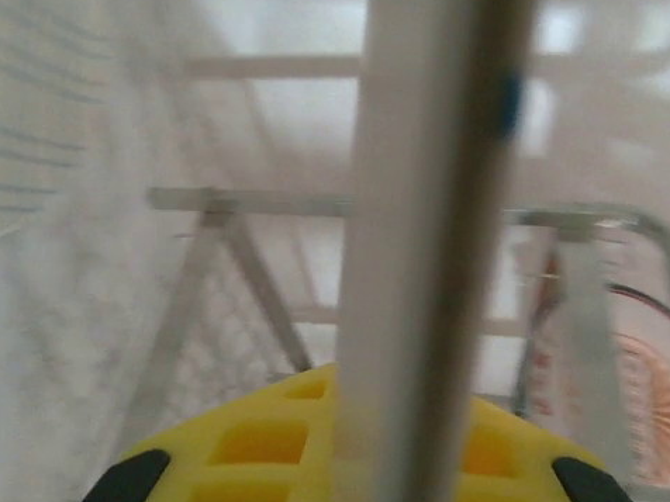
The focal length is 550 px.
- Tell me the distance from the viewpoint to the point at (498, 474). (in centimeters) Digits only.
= 6.7
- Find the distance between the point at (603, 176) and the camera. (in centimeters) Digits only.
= 51.7
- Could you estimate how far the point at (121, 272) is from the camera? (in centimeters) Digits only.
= 43.9
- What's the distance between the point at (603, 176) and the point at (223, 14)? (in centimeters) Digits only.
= 38.3
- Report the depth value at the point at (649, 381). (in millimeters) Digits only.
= 401
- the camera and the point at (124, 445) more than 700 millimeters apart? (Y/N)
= N
